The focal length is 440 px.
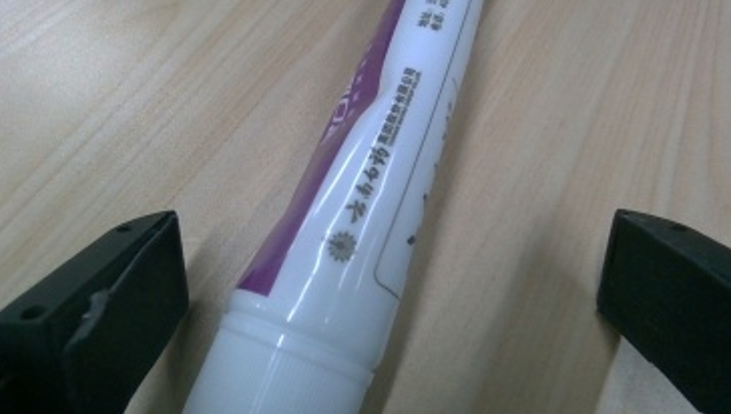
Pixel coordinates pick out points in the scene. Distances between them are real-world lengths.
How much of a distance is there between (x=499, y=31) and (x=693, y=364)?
106mm

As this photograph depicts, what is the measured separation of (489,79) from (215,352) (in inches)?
4.11

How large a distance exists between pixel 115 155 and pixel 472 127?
9.8cm

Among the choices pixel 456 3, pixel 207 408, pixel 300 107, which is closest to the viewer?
pixel 207 408

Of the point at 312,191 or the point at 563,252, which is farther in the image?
the point at 563,252

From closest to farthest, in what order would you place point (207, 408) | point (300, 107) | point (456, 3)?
point (207, 408), point (456, 3), point (300, 107)

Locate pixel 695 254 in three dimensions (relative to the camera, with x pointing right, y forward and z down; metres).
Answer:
(0.051, 0.069, 0.007)

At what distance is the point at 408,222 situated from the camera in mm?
78

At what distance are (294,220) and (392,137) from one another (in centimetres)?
2.3

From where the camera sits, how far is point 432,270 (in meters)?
0.10

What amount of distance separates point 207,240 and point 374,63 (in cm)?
5.7

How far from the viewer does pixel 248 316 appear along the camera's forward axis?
0.07m

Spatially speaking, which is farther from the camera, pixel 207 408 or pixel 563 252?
pixel 563 252

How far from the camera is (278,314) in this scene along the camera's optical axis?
0.07 m

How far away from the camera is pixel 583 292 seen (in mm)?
103

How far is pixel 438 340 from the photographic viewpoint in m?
0.10

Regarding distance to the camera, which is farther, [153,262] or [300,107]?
[300,107]

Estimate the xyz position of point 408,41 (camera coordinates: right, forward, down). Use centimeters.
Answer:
(0.9, 9.0, -3.4)

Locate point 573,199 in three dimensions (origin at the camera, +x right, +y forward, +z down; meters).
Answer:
(0.053, 0.113, -0.002)

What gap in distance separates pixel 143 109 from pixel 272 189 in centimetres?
4.6

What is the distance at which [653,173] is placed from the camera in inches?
4.58

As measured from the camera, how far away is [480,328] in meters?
0.10

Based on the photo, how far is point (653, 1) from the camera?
5.76 inches
